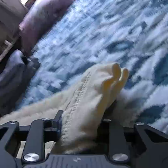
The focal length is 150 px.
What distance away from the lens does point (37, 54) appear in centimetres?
77.9

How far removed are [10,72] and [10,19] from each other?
61.35 inches

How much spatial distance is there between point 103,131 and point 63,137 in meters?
0.027

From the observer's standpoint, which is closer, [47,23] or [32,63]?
[32,63]

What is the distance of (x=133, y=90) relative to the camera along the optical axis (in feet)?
0.484

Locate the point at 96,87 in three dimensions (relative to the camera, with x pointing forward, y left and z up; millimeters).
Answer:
(108, -9, -3)

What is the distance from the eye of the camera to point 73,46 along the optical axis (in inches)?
14.88

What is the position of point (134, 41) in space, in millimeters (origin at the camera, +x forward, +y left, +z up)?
(199, -72, 59)

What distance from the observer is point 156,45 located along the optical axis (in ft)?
0.523

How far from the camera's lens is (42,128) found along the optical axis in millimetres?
83

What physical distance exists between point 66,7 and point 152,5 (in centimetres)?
100.5

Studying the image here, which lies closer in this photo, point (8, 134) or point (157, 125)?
point (8, 134)

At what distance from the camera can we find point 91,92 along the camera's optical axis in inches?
4.30

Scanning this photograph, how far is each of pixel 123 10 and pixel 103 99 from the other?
26.7cm

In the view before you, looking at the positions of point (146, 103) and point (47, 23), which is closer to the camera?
point (146, 103)

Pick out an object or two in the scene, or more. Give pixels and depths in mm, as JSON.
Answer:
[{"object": "bedspread", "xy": [158, 32], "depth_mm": 170}, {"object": "lilac pillow", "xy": [47, 10], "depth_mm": 1064}, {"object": "cream quilted garment", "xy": [87, 97], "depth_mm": 108}]

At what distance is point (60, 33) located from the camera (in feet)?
2.164

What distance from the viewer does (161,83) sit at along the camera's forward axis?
0.414 feet
